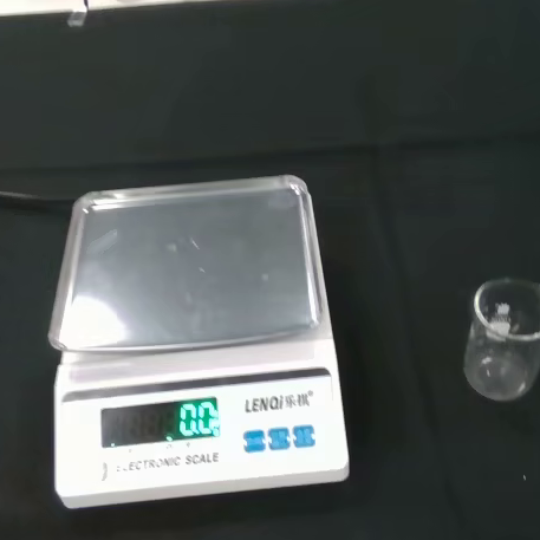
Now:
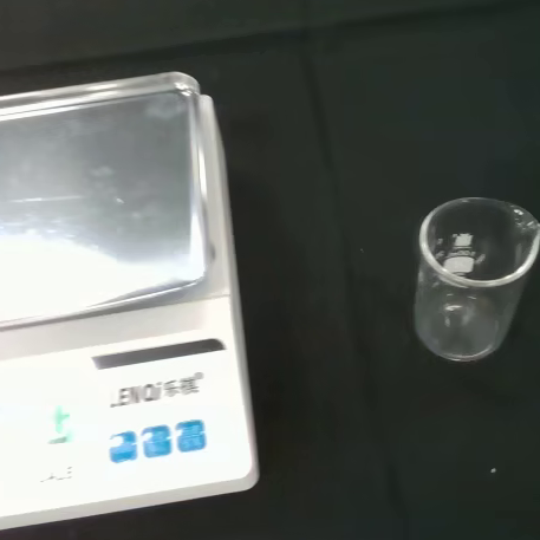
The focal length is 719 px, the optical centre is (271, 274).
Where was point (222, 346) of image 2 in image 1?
[328, 373]
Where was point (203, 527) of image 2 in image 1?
[307, 507]
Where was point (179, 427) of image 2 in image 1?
[295, 429]
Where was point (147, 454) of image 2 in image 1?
[271, 447]
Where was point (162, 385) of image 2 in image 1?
[284, 398]
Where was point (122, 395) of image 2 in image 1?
[254, 403]
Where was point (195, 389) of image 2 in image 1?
[307, 402]
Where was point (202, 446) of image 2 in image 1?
[312, 444]
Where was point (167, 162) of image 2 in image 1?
[285, 240]
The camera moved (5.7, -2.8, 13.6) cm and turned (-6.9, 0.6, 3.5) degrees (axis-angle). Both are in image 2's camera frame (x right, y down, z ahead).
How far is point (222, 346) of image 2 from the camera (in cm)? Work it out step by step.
Same point in image 1: (328, 373)
Lens distortion: small
Without the rotation = (328, 373) rotated by (6.9, -0.6, -3.5) degrees = (323, 282)
Shift in x = 323 - 222 = 101 px
Pixels from centre = 323 - 271 = 52 px
Depth = (focal length · move right - pixels from centre · move ahead) / shift = (719 · 5.7 - 52 · 13.6) / 101 = (4098.3 - 707.2) / 101 = 3391.1 / 101 = 33.6 cm
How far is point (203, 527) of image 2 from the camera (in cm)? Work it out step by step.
Same point in image 1: (307, 507)
Lens distortion: small
Without the rotation = (307, 507) rotated by (6.9, -0.6, -3.5) degrees = (310, 412)
Shift in y = 412 - 527 = -115 px
Pixels from centre = 412 - 274 = 138 px
Depth = (focal length · move down - pixels from centre · move ahead) / shift = (719 · (-2.8) - 138 · 13.6) / (-115) = (-2013.2 - 1876.8) / (-115) = -3890 / (-115) = 33.8 cm
